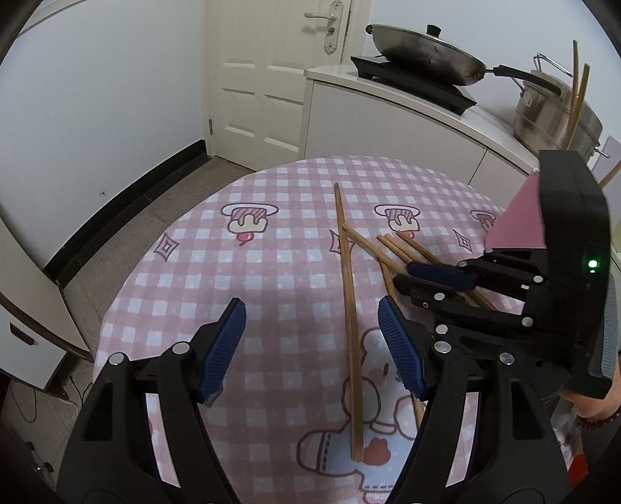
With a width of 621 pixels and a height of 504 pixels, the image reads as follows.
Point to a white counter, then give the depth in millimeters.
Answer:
(388, 116), 406 millimeters

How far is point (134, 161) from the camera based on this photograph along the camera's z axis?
1.042 metres

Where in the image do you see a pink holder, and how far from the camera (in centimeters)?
[516,227], 17.6 centimeters

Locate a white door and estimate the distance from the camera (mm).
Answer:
[272, 78], 938 mm

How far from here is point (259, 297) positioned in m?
0.163

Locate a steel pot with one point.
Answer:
(551, 113)

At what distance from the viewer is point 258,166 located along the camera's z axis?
4.518 feet

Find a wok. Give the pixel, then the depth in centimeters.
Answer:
(423, 50), 35.5 centimeters

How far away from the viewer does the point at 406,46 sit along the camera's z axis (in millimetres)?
370

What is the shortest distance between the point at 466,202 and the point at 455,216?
0.167 ft

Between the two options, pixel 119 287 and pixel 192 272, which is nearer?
pixel 192 272

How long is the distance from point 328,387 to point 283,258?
10.2cm

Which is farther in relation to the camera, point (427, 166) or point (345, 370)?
point (427, 166)

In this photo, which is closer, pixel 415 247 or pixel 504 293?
pixel 504 293

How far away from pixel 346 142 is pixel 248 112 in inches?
35.97

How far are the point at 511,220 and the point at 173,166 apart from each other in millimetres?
1633

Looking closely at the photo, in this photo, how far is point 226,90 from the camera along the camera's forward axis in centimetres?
109.9

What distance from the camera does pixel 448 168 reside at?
409 millimetres

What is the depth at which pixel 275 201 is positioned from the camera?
230mm

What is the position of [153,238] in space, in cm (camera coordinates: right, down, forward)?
(-79.1, -0.3, 100.3)

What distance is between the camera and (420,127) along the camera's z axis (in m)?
0.386

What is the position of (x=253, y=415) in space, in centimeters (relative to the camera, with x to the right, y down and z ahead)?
(-3.5, 10.4, 11.1)
